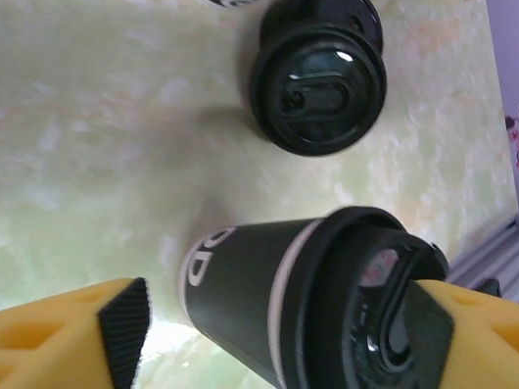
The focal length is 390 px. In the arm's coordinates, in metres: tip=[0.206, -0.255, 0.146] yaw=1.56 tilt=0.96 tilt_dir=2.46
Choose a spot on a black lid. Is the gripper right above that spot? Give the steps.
Black lid: pixel (317, 85)
Spot straight below the gripper: (100, 247)
Gap right in the picture: about 0.099 m
Gap up in the picture: about 0.096 m
Picture right, in the arm's axes = (cos(yaw), sin(yaw)) = (cos(1.56), sin(1.56)) = (0.011, 1.000)
Picture up, in the arm's axes = (-sin(yaw), cos(yaw)) = (-1.000, 0.011)
Move = gap right * picture right + gap up * picture up = 0.099 * (0.011, 1.000) + 0.096 * (-1.000, 0.011) = (-0.095, 0.100) m
Target = tip + move = (0.206, -0.255) + (-0.095, 0.100) = (0.111, -0.155) m
Distance to move = sqrt((-0.095)^2 + 0.100^2) = 0.138 m
Lined up (within 0.02 m)? 0.138 >= 0.02, so no
